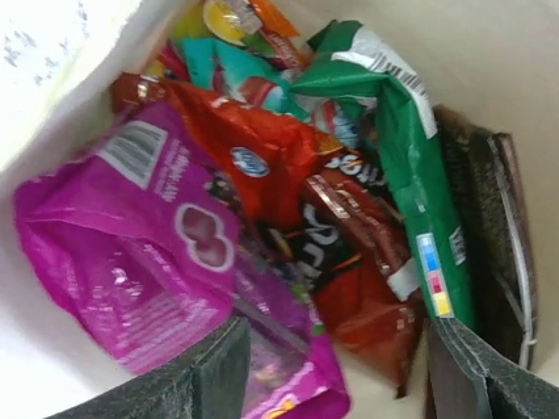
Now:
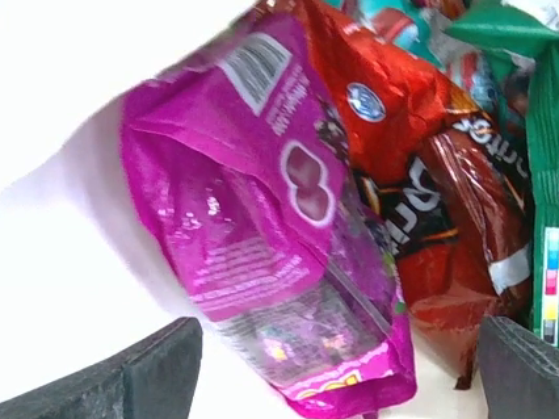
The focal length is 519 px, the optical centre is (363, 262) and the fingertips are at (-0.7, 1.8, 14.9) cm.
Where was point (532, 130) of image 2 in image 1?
[385, 156]
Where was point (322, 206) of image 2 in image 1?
[221, 253]
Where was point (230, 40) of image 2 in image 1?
[106, 132]
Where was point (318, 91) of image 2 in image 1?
[202, 159]
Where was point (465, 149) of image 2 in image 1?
[340, 182]
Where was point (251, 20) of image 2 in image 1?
[125, 112]
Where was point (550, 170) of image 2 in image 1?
[406, 186]
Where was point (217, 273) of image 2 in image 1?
[136, 333]
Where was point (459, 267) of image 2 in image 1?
[368, 286]
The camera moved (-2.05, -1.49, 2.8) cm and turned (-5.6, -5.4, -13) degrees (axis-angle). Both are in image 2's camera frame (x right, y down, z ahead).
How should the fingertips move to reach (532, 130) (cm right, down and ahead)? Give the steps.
Match in image 1: (385, 156)
Lens distortion: small
Corrected for the turn = (385, 156) rotated by (5.6, 5.4, 13) degrees = (465, 115)
Shift in x = 465 - 532 = -67 px
Pixels from centre = 465 - 363 = 102 px
Depth = (focal length * move right - pixels from centre * move ahead) / shift = (519 * (-2.05) - 102 * 2.8) / (-67) = (-1063.95 - 285.6) / (-67) = -1349.55 / (-67) = 20.1 cm
Right of the camera = (x - centre x) * depth / focal length = (532 - 363) * 20.1 / 519 = 6.5 cm
Down from the camera = (y - centre y) * depth / focal length = (130 - 262) * 20.1 / 519 = -5.1 cm
From the fingertips = (right, down, depth) - fingertips = (6.5, -5.1, 20.1) - (-0.7, 1.8, 14.9) = (7.2, -6.9, 5.2) cm
Between the fingers? no
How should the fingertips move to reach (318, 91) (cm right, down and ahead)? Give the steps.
Match in image 1: (202, 159)
Lens distortion: small
Corrected for the turn = (202, 159) rotated by (5.6, 5.4, 13) degrees = (283, 80)
Shift in x = 283 - 318 = -35 px
Pixels from centre = 283 - 363 = -80 px
Depth = (focal length * move right - pixels from centre * move ahead) / shift = (519 * (-2.05) - (-80) * 2.8) / (-35) = (-1063.95 - (-224)) / (-35) = -839.95 / (-35) = 24.0 cm
Right of the camera = (x - centre x) * depth / focal length = (318 - 363) * 24.0 / 519 = -2.1 cm
Down from the camera = (y - centre y) * depth / focal length = (91 - 262) * 24.0 / 519 = -7.9 cm
From the fingertips = (right, down, depth) - fingertips = (-2.1, -7.9, 24.0) - (-0.7, 1.8, 14.9) = (-1.4, -9.7, 9.1) cm
Between the fingers? no
